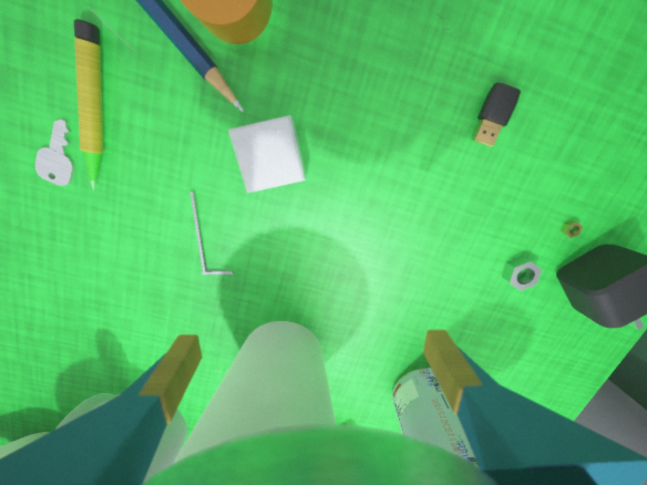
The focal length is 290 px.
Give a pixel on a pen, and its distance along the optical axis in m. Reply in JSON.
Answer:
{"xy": [89, 94], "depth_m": 0.158}

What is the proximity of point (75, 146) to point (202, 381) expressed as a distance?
0.604 ft

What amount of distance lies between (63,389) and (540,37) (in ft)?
1.330

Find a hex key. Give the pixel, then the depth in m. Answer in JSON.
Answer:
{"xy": [201, 240], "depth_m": 0.191}

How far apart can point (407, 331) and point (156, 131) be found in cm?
21.4

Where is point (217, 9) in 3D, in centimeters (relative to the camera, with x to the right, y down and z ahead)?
(-4.6, -10.2, 13.2)

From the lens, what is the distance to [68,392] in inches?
9.15

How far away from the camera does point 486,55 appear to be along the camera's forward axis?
163 millimetres

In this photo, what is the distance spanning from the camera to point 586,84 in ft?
0.551

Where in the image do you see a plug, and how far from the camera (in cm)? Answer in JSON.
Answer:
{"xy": [495, 113], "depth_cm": 16.3}

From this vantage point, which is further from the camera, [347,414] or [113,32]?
[347,414]

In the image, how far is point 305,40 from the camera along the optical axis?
0.160 metres

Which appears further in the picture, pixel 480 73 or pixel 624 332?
pixel 624 332

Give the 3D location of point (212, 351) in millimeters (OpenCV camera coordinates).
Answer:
(-86, 85, 222)

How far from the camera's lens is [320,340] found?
0.220 metres

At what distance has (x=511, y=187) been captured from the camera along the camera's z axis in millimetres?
186

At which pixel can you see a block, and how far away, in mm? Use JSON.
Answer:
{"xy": [268, 154], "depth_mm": 157}

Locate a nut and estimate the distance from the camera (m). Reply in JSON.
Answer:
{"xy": [527, 275], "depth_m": 0.200}

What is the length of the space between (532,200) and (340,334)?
0.160 metres

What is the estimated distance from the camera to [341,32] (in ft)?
0.521

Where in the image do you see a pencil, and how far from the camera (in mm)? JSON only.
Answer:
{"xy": [181, 38], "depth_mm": 151}

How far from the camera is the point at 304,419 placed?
0.131 meters

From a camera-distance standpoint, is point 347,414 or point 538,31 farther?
point 347,414
